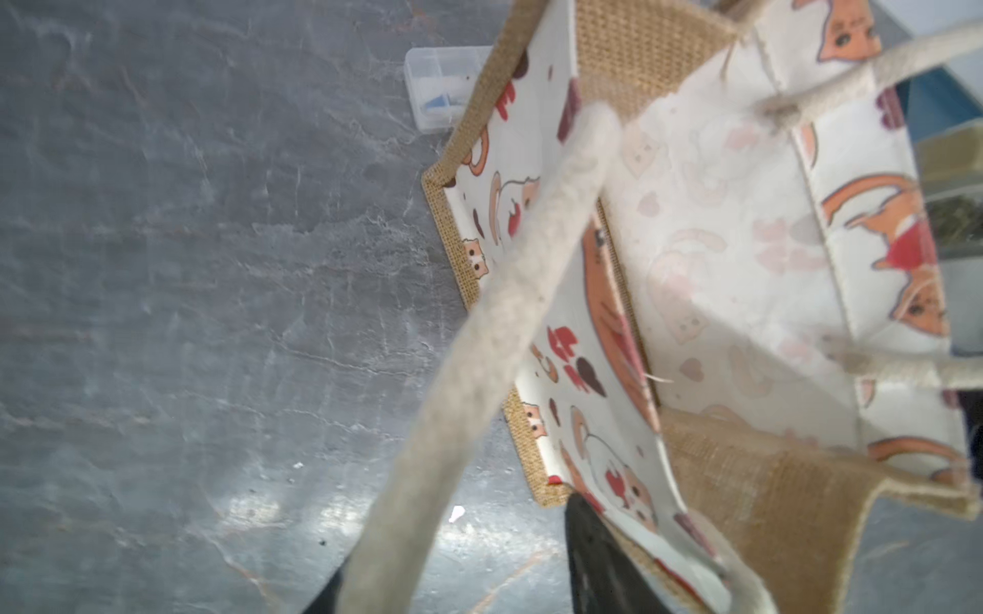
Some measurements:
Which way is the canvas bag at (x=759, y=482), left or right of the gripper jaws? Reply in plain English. In this image, the canvas bag at (x=759, y=482) sits on the gripper's right.
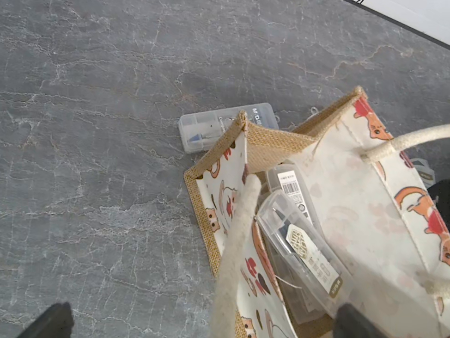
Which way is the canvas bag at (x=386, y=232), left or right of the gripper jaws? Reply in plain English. In this image, the canvas bag at (x=386, y=232) sits on the gripper's right.
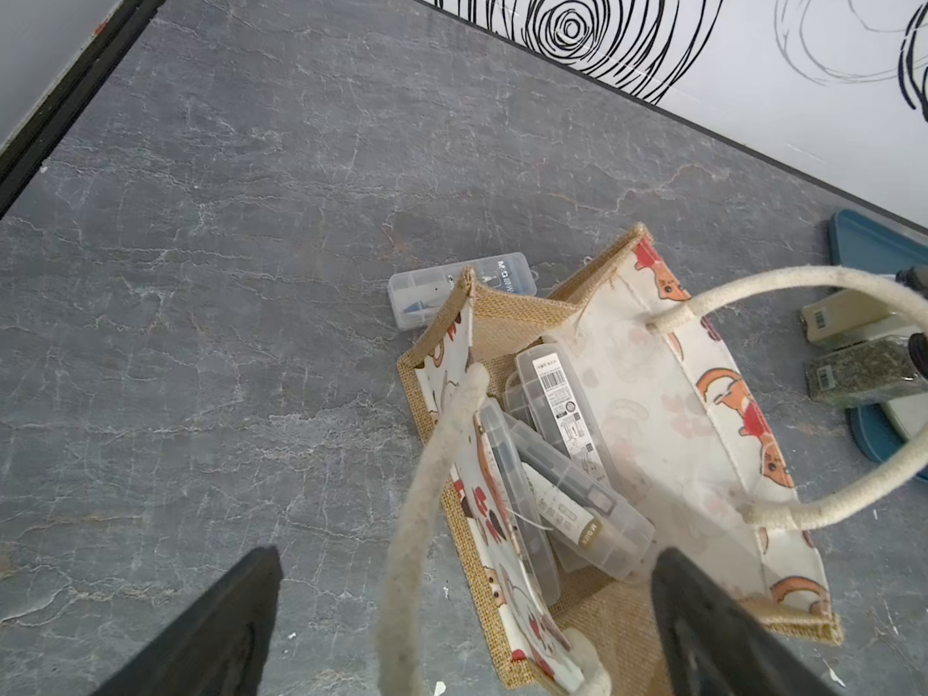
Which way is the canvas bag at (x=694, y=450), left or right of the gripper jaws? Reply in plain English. In this image, the canvas bag at (x=694, y=450) sits on the gripper's right.
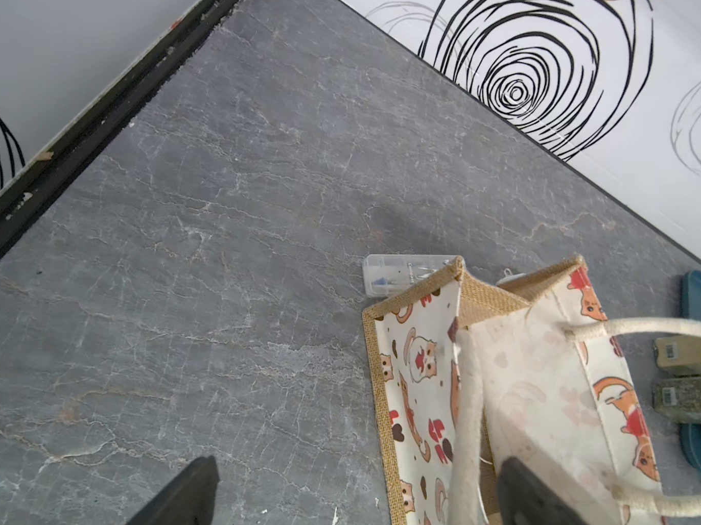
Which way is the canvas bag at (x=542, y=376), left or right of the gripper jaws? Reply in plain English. In this image, the canvas bag at (x=542, y=376) sits on the gripper's right.
